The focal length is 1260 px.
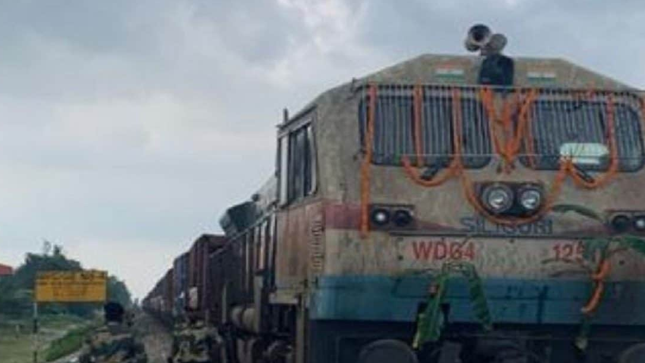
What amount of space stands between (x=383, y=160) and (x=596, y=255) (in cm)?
174

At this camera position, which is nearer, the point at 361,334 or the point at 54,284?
the point at 361,334

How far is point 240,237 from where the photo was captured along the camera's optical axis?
674 inches

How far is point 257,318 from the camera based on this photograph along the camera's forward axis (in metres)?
13.7

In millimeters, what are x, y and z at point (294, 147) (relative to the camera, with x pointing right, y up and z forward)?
(-245, 299, 10936)

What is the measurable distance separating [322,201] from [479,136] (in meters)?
1.35

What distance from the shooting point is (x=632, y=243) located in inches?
364

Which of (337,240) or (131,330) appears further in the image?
(131,330)

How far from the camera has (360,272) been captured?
9.23 meters

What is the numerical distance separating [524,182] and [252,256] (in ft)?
19.9

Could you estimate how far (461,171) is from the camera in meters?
9.53

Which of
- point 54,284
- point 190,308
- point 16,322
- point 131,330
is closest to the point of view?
point 131,330

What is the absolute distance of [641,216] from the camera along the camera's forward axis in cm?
956

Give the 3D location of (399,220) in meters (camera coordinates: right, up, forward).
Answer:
(0.57, -0.29, 9.31)

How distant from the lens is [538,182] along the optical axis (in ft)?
31.4

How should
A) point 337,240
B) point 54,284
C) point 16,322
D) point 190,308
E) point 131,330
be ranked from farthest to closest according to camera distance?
point 16,322
point 54,284
point 190,308
point 131,330
point 337,240

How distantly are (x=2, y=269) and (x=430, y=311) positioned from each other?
44.9 ft

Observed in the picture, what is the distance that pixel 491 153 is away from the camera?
31.7 ft

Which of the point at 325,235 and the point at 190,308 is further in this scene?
the point at 190,308

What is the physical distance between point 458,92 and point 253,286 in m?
5.32

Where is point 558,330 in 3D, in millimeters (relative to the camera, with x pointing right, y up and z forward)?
(1805, -1135, 9610)

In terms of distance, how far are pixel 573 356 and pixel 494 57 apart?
7.94 ft

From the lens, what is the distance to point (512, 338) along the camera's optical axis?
937cm
